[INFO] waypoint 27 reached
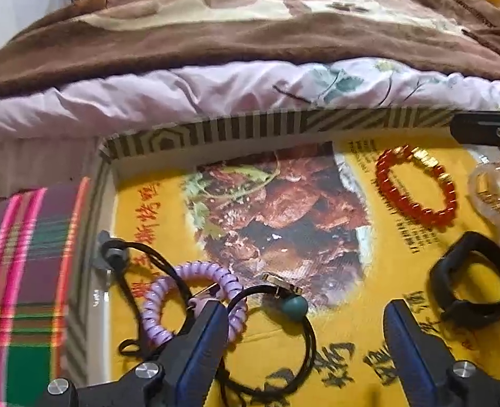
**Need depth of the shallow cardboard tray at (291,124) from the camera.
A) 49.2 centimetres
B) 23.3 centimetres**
B

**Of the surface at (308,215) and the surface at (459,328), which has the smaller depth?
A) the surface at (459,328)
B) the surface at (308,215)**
A

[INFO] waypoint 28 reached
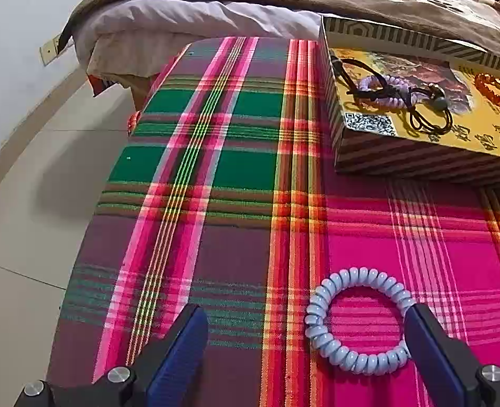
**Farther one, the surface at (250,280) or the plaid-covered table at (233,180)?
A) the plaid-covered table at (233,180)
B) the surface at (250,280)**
A

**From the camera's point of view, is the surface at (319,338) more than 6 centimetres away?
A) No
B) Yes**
B

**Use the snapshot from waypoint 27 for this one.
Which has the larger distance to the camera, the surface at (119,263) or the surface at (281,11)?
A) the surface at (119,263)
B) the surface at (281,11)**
B

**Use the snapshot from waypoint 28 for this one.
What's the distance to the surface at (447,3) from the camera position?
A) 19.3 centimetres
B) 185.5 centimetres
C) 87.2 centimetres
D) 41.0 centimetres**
C

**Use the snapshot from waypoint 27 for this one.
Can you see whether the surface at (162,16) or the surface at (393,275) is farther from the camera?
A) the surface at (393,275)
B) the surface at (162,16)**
B

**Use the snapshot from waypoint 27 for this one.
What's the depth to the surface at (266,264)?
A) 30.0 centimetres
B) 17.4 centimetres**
B

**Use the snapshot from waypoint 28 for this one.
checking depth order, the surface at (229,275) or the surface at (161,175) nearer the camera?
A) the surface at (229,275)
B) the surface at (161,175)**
A

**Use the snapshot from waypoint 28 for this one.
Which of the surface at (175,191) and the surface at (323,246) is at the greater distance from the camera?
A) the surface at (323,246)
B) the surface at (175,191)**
B

